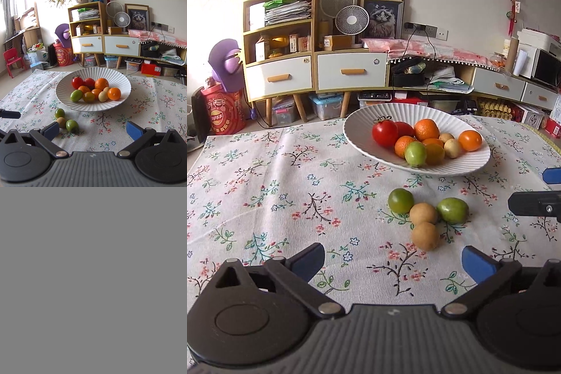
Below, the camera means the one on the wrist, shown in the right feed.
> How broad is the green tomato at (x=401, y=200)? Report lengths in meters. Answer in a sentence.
The span of the green tomato at (x=401, y=200) from edge to edge is 0.027 meters.
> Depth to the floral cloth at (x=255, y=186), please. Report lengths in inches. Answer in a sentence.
The depth of the floral cloth at (x=255, y=186) is 9.3 inches.
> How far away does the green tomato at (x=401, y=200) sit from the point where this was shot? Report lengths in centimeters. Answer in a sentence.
The green tomato at (x=401, y=200) is at a depth of 22.0 centimeters.
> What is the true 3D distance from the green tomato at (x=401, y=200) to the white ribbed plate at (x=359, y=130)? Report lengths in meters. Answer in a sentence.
The green tomato at (x=401, y=200) and the white ribbed plate at (x=359, y=130) sit about 0.133 meters from each other.
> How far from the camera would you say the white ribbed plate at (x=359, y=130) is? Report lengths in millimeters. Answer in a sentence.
Along the camera's viewing axis, the white ribbed plate at (x=359, y=130) is 290 millimeters out.
